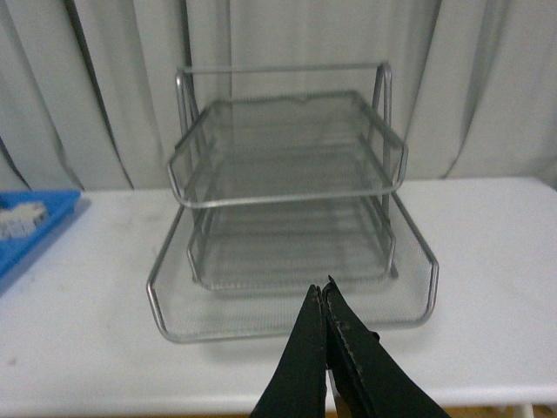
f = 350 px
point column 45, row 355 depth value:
40.5 cm
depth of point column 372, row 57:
59.5 cm
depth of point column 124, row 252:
57.2 cm
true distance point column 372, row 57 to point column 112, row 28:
43.7 cm
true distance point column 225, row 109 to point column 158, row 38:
15.7 cm
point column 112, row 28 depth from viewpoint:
56.1 cm
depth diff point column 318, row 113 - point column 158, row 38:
9.4 cm
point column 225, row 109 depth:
64.3 cm
